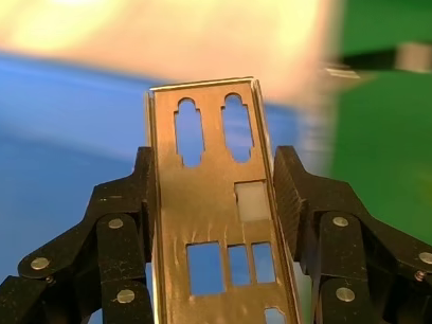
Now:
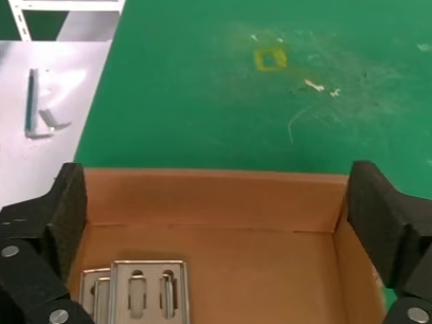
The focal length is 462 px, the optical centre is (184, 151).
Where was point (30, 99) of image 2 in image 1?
hidden
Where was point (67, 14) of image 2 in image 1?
hidden
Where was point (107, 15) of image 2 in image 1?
hidden
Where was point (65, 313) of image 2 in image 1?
on the gripper
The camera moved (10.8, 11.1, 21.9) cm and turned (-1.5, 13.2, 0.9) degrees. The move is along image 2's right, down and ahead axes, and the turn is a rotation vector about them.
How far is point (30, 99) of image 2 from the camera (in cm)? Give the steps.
Match in image 1: hidden, so can't triangulate
Depth ≈ 61.4 cm
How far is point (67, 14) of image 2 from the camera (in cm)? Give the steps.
Match in image 1: hidden, so can't triangulate
Depth ≈ 188.4 cm
